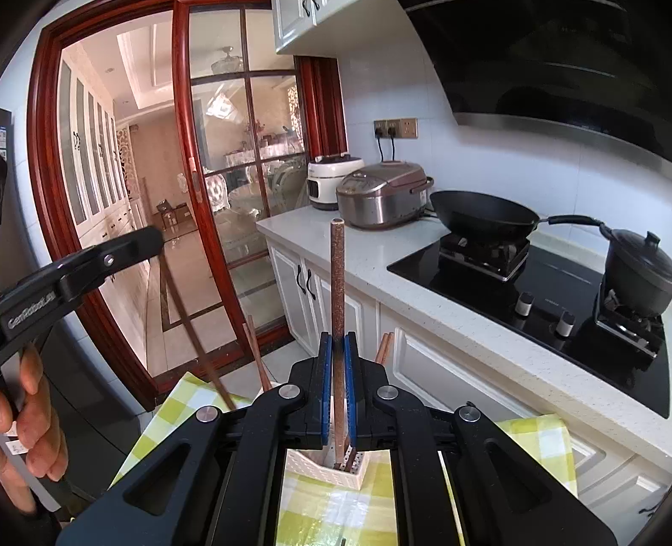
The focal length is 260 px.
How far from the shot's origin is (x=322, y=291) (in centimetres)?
93.0

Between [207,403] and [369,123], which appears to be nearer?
[207,403]

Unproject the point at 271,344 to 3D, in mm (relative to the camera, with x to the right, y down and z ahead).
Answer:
(-408, 455, 1586)

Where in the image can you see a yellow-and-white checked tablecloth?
(335, 510)

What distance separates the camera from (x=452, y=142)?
856mm

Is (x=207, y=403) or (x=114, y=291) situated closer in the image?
(x=207, y=403)

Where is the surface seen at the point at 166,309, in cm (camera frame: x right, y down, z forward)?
(-161.5, 34.3, 210.4)

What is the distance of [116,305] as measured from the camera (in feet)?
4.141

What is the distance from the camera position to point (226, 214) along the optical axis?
1.246m

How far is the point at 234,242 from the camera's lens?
1.328 meters

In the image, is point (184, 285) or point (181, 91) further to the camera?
point (184, 285)

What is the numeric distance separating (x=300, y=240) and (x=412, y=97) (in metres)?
0.777

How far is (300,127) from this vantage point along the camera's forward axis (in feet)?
4.320

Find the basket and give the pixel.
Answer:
(322, 466)

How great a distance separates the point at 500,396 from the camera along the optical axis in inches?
16.40

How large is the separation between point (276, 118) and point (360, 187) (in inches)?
30.39

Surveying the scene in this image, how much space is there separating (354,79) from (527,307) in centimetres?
130.9

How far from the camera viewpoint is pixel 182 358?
153.4 cm

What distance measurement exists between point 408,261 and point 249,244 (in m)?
0.988
